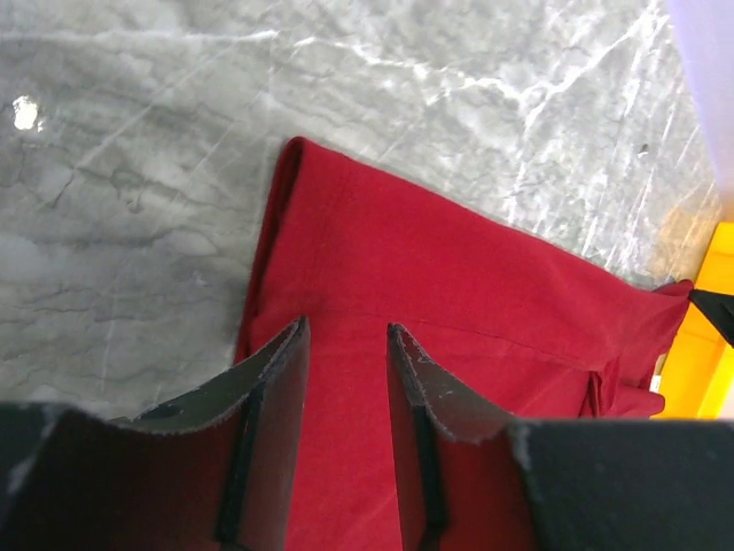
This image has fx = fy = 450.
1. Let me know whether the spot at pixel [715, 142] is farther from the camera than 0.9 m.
no
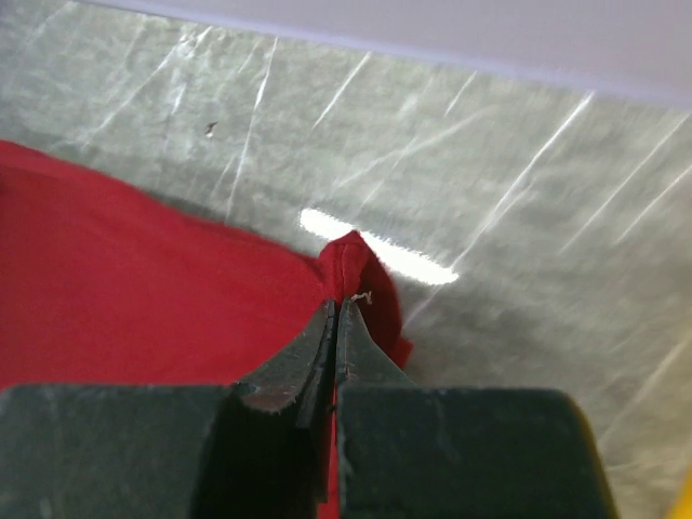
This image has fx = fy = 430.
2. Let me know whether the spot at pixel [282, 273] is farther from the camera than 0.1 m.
yes
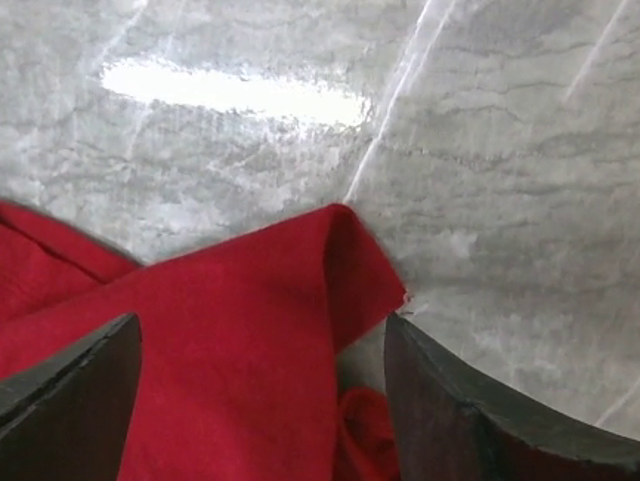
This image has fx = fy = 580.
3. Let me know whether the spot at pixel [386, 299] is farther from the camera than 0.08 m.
yes
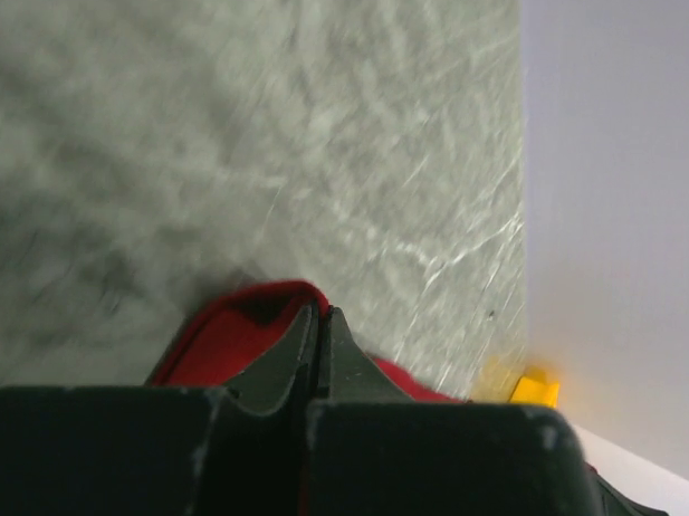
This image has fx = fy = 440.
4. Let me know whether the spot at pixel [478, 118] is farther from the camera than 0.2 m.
yes
